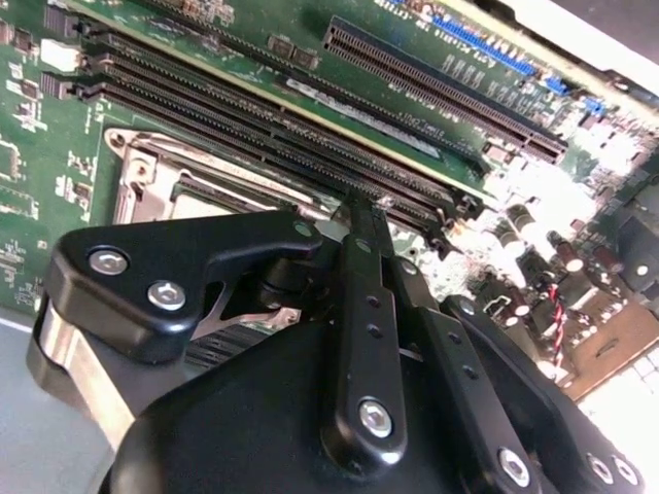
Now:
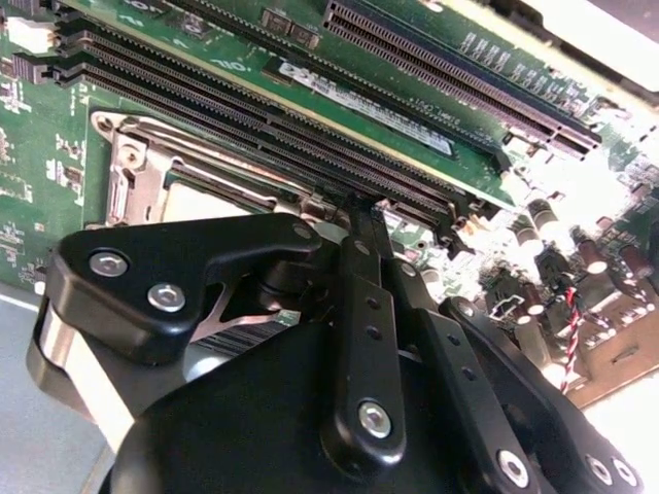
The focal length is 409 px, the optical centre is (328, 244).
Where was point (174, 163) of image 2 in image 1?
[182, 175]
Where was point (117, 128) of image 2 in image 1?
[129, 143]
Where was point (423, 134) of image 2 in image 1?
[413, 141]
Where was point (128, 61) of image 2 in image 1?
[145, 80]
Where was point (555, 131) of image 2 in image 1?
[528, 137]
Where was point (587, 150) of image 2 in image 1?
[557, 154]
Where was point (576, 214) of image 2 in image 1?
[551, 217]
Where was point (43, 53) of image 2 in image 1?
[70, 71]
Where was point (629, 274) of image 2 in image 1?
[604, 274]
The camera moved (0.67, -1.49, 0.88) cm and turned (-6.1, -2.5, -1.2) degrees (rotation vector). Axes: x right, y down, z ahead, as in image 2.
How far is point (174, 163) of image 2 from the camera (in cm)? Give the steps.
Match in image 1: (182, 175)
Lens distortion: small
With the camera's turn undone = (182, 175) rotated by (6.1, 2.5, 1.2) degrees = (201, 128)
Disparity in y = 128 - 163 = -35 px
Pixels from centre = 128 - 244 = -116 px
Depth = (focal length · move down - pixels from centre · move ahead) / disparity = (409 · (-1.49) - (-116) · 0.88) / (-35) = (-609.41 - (-102.08)) / (-35) = -507.33 / (-35) = 14.5 cm
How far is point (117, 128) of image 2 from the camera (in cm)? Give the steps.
Match in image 1: (129, 143)
Lens distortion: small
With the camera's turn undone = (129, 143) rotated by (6.1, 2.5, 1.2) degrees = (147, 94)
Disparity in y = 94 - 128 = -34 px
Pixels from centre = 94 - 244 = -150 px
Depth = (focal length · move down - pixels from centre · move ahead) / disparity = (409 · (-1.49) - (-150) · 0.88) / (-34) = (-609.41 - (-132)) / (-34) = -477.41 / (-34) = 14.0 cm
